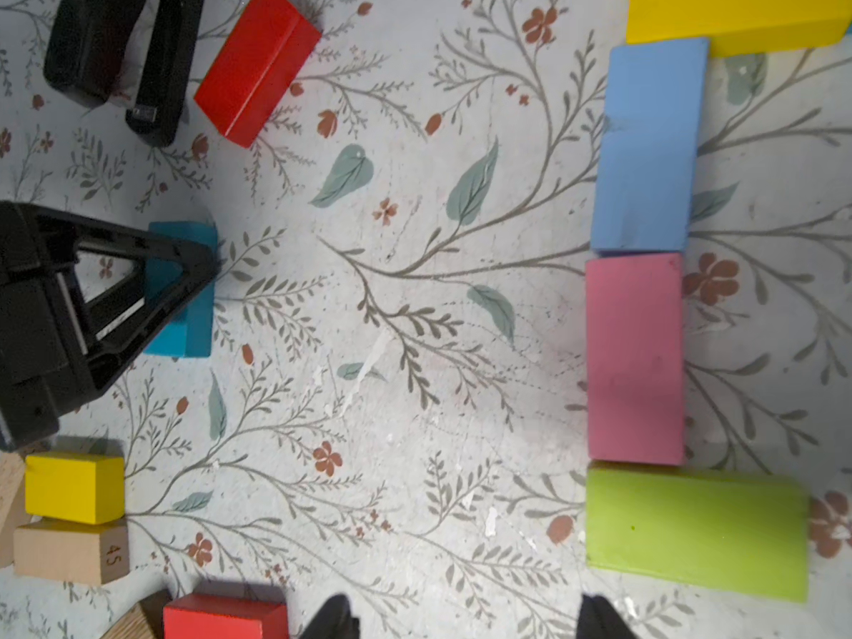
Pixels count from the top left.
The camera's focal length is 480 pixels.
Could a parallel gripper set to 2.2 in close around the lime-green block at x=713, y=529?
A. No
B. Yes
B. Yes
how far away is the lime-green block at x=713, y=529 from the camera in this shot
A. 0.6 in
B. 2.6 in
C. 5.6 in
D. 1.2 in
C. 5.6 in
How far is the lime-green block at x=713, y=529 from the plain rectangular wooden block at x=65, y=550?
A. 6.1 in
B. 12.1 in
C. 4.3 in
D. 8.6 in
B. 12.1 in
